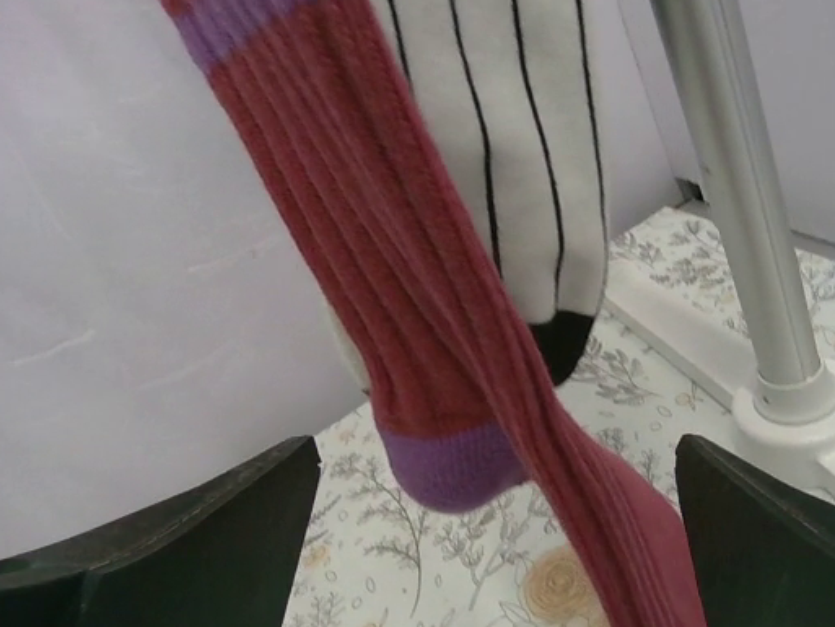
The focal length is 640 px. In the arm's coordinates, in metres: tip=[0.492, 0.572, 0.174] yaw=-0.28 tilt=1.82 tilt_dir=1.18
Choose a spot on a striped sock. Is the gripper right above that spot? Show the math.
Striped sock: pixel (292, 52)
Where the gripper would land: (494, 452)
Offset right in the picture ≈ 0.003 m
Offset up in the picture ≈ 0.007 m
Picture right, in the arm's axes = (cos(yaw), sin(yaw)) = (cos(-0.28), sin(-0.28)) = (0.961, -0.276)
Picture up, in the arm's axes = (-sin(yaw), cos(yaw)) = (0.276, 0.961)
Move = offset right × picture right + offset up × picture up = 0.003 × (0.961, -0.276) + 0.007 × (0.276, 0.961) = (0.005, 0.006) m
Target = tip + move = (0.492, 0.572) + (0.005, 0.006) = (0.497, 0.578) m
Length of the move = √(0.005² + 0.006²) = 0.008 m
Lined up (within 0.02 m)? 0.008 < 0.02, so yes
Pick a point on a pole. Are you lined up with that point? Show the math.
Pole: pixel (697, 4)
Where the gripper would land: (494, 452)
Offset right in the picture ≈ 0.087 m
Offset up in the picture ≈ 0.097 m
Picture right, in the arm's axes = (cos(yaw), sin(yaw)) = (cos(-0.28), sin(-0.28)) = (0.961, -0.276)
Picture up, in the arm's axes = (-sin(yaw), cos(yaw)) = (0.276, 0.961)
Move = offset right × picture right + offset up × picture up = 0.087 × (0.961, -0.276) + 0.097 × (0.276, 0.961) = (0.110, 0.069) m
Target = tip + move = (0.492, 0.572) + (0.110, 0.069) = (0.602, 0.641) m
Length of the move = √(0.110² + 0.069²) = 0.130 m
Lined up (within 0.02 m)? 0.130 ≥ 0.02, so no
